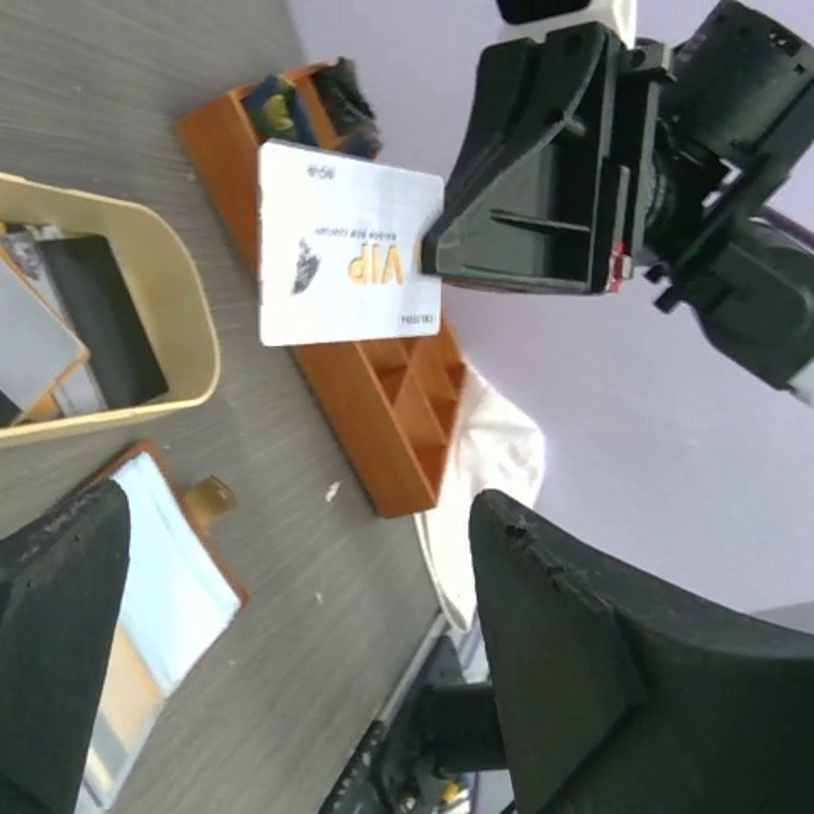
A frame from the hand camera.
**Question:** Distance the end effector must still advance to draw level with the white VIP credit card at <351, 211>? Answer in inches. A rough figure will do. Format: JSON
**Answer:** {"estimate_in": 4}

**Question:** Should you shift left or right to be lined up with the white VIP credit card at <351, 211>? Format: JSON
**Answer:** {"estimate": "right"}

